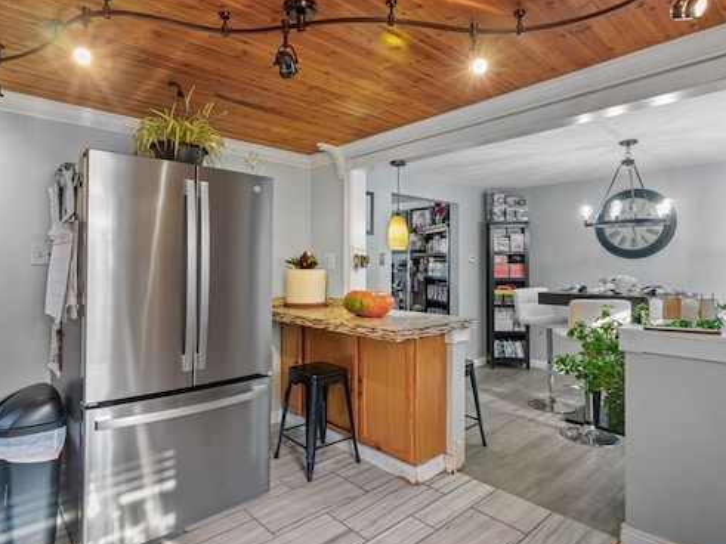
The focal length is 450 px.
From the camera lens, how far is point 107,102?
2.66m

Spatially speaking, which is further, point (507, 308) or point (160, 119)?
point (507, 308)

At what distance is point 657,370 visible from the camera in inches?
81.8

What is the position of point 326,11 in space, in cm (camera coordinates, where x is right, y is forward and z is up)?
(-15, 173, 102)

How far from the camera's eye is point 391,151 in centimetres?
334

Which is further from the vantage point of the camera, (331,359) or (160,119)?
(331,359)

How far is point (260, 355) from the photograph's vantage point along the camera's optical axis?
2.54 metres

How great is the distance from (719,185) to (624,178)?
83cm

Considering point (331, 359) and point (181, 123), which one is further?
point (331, 359)

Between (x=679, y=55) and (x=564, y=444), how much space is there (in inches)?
102

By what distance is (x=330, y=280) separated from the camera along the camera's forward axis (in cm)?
386

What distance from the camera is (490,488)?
105 inches

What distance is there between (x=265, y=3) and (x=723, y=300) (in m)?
5.15

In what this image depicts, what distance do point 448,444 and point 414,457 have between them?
0.29 metres

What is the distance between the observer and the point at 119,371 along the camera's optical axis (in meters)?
2.02

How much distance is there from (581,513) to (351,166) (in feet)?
9.15

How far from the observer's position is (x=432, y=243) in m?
6.11

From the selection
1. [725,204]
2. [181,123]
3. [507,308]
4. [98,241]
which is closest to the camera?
[98,241]

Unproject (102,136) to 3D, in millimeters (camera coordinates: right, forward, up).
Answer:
(-1696, 2872, 881)

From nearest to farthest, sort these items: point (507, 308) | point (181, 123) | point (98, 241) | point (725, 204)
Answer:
point (98, 241) < point (181, 123) < point (725, 204) < point (507, 308)

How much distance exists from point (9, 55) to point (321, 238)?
2406 millimetres

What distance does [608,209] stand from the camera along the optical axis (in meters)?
5.12

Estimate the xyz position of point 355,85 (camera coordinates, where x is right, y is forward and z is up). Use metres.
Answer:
(-0.04, 2.44, 1.02)
